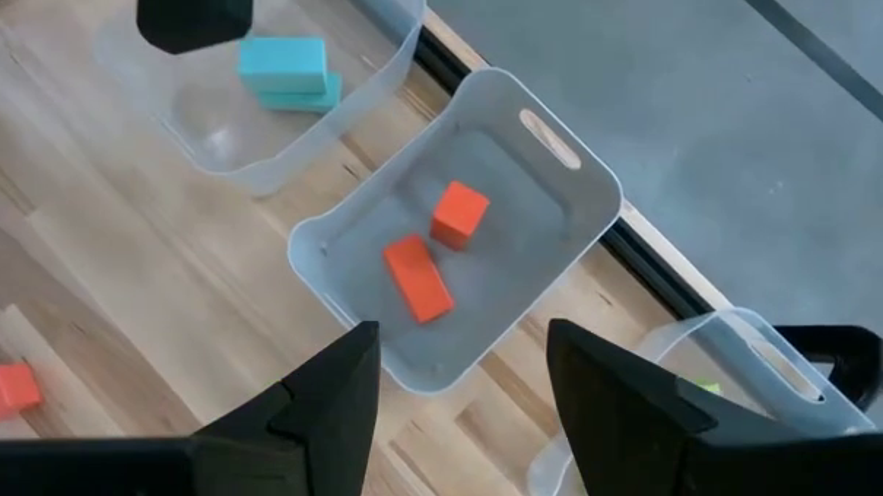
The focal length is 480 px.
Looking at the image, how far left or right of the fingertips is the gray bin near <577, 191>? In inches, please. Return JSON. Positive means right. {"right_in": 4.1}
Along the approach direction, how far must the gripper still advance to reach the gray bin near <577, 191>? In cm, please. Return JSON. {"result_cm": 26.2}
